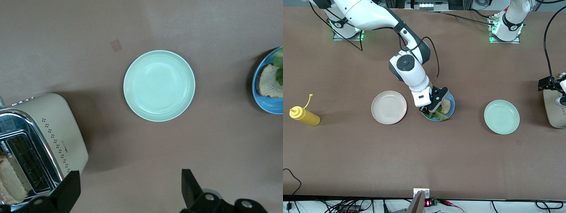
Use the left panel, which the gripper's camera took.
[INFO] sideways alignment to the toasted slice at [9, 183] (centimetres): 25 to the left
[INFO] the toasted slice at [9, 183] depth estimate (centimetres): 34
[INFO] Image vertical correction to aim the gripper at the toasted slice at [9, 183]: down
